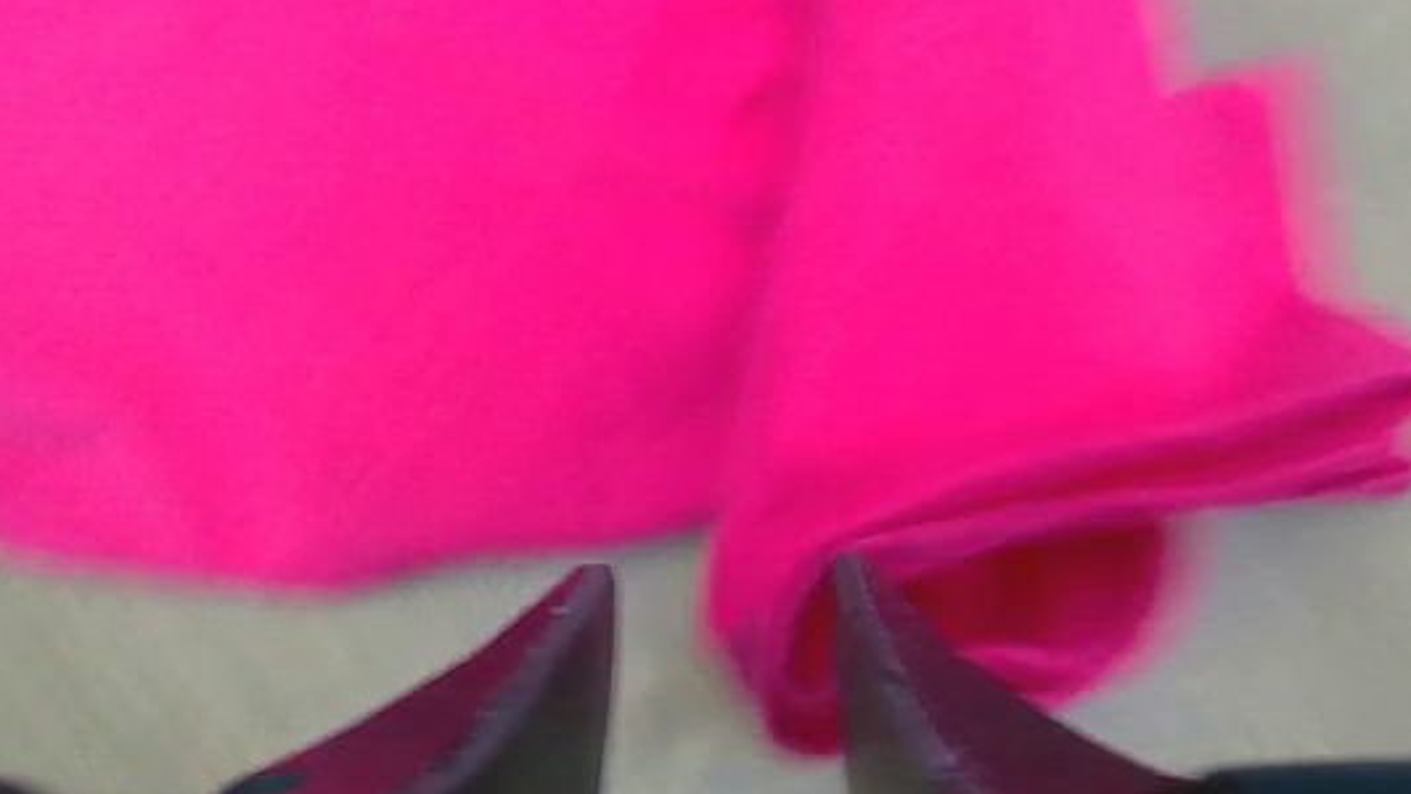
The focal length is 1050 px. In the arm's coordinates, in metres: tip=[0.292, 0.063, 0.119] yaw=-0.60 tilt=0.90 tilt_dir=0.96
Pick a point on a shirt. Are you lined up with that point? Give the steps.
Shirt: pixel (1017, 332)
Where the gripper would land if lowered straight down: (732, 540)
Offset right in the picture ≈ 0.056 m
Offset up in the picture ≈ 0.042 m
Picture right, in the arm's axes = (cos(yaw), sin(yaw)) = (cos(-0.60), sin(-0.60)) = (0.825, -0.565)
Picture up, in the arm's axes = (-sin(yaw), cos(yaw)) = (0.565, 0.825)
Move = offset right × picture right + offset up × picture up = 0.056 × (0.825, -0.565) + 0.042 × (0.565, 0.825) = (0.070, 0.003) m
Target = tip + move = (0.292, 0.063) + (0.070, 0.003) = (0.362, 0.066) m
Length of the move = √(0.070² + 0.003²) = 0.070 m
Lined up (within 0.02 m)? 0.070 ≥ 0.02, so no
